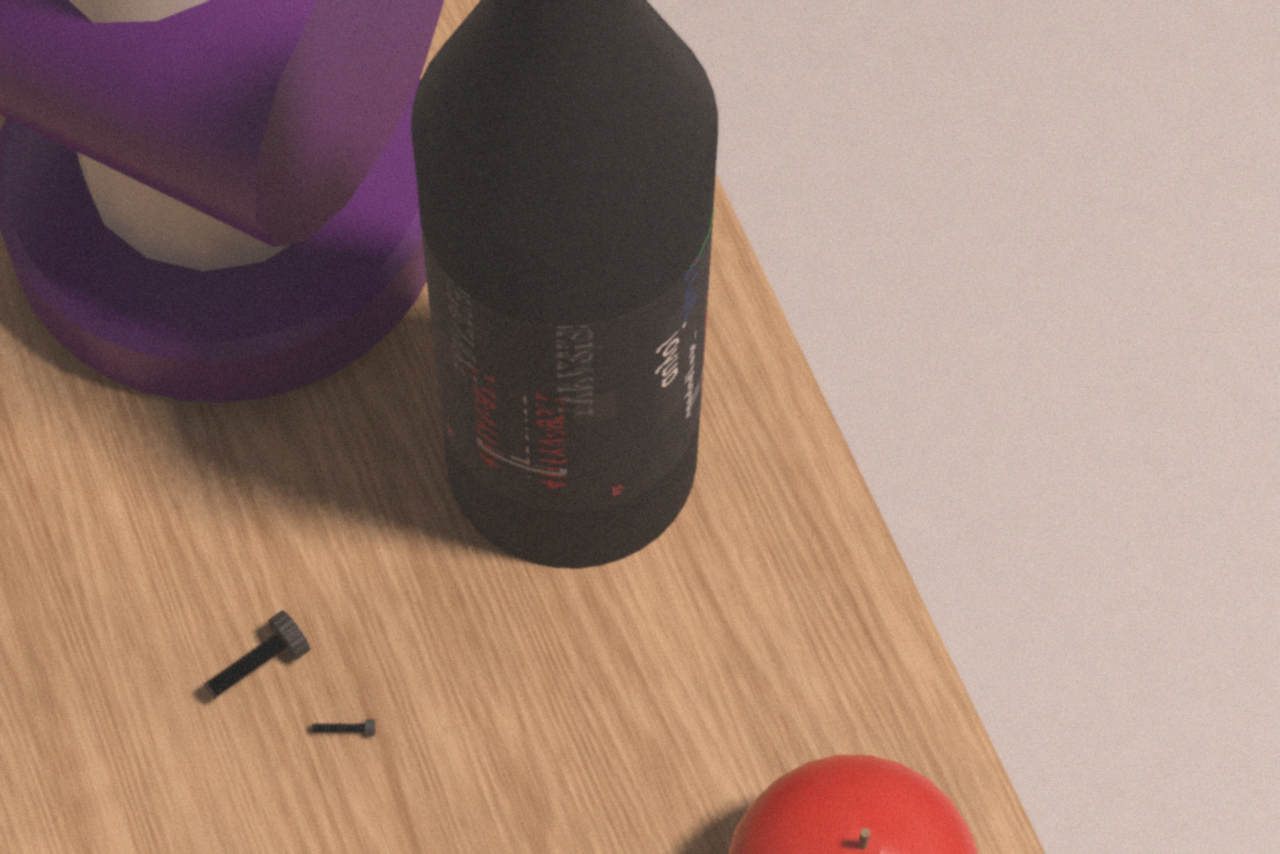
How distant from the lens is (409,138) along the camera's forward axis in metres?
0.914

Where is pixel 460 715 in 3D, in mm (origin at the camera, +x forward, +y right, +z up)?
(868, -52, -83)

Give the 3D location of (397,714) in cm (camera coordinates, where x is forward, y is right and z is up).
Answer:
(86.8, -7.0, -8.3)

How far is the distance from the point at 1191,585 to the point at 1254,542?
1.97 inches

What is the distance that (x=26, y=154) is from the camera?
91.0cm

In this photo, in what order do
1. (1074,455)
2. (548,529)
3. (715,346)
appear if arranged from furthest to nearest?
(1074,455) → (715,346) → (548,529)

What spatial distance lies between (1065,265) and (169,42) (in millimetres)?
1203

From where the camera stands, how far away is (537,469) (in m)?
0.831

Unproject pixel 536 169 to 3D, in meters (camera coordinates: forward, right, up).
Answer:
(0.707, -0.024, 0.061)

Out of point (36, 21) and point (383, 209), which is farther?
point (383, 209)

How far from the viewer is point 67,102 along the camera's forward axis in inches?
31.74

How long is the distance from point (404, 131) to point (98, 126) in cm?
13.2

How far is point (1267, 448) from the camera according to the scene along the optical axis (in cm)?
186.1

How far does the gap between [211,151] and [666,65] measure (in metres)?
0.144

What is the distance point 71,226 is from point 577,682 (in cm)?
20.5

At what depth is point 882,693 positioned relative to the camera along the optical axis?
0.872 meters

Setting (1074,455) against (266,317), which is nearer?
(266,317)

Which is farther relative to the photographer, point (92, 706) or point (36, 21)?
point (92, 706)

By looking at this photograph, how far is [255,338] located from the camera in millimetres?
883

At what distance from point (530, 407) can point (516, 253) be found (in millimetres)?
81

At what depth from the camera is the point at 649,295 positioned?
754mm

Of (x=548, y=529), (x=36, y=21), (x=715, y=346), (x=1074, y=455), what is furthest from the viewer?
(x=1074, y=455)

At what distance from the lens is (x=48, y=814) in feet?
2.798
